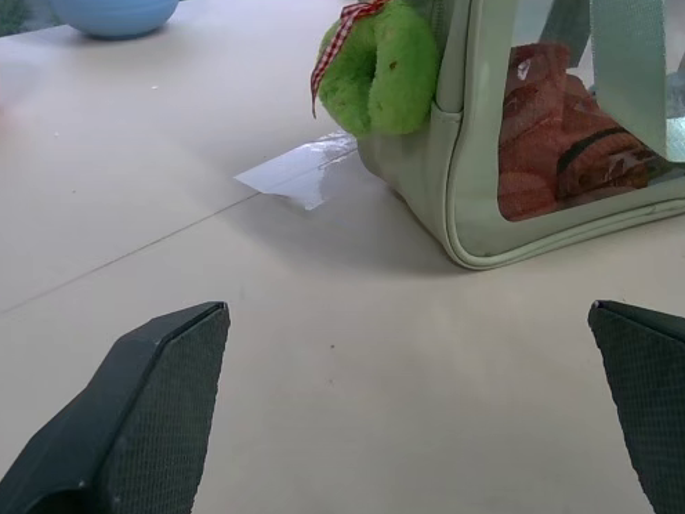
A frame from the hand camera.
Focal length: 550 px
What's the distance from my viewpoint to the green plush keychain at (x=383, y=72)? Give it in m. Digits only.
=> 0.211
distance from camera to the surface at (x=352, y=296)? Give it in m. Digits only.
=> 0.229
Tell me how far into the scene the surface at (x=296, y=270) sits, measured from the camera. Give it in m. Digits only.
=> 0.248
